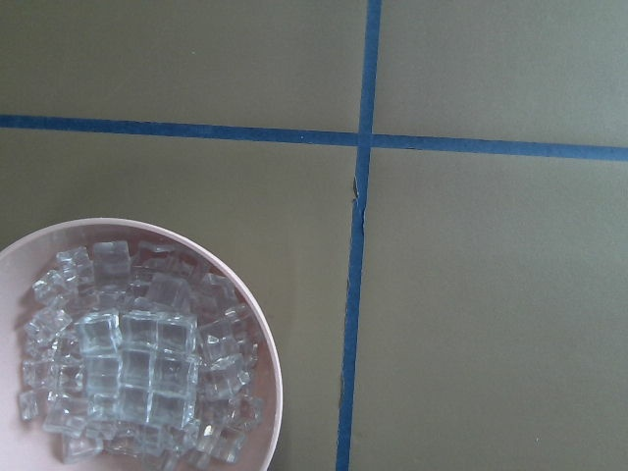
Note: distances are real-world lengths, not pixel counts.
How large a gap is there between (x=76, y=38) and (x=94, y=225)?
183 mm

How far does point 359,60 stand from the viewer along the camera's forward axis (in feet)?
1.126

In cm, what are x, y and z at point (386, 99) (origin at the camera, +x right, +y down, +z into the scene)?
(5.4, -10.2, 34.3)

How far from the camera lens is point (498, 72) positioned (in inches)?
13.36

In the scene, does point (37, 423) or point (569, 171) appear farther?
point (569, 171)

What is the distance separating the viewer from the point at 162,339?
298 mm

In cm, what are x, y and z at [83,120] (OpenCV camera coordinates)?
(-18.0, -8.9, 35.2)

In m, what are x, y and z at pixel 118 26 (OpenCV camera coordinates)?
(-0.152, -0.160, 0.349)

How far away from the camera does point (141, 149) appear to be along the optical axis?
35.1 cm

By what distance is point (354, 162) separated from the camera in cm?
34.6

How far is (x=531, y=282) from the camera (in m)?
0.344

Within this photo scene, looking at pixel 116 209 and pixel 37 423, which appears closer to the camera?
pixel 37 423

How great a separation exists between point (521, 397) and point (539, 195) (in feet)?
0.509

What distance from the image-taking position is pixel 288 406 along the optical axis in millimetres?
354

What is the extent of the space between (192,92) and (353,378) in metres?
0.253

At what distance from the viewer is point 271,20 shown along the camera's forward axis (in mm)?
345

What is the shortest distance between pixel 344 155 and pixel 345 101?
4.1 cm

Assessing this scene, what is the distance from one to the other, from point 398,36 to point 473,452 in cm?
32.4

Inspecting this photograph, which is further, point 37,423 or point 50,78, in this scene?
point 50,78

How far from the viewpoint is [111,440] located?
314 millimetres

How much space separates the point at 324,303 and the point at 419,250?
8.4cm
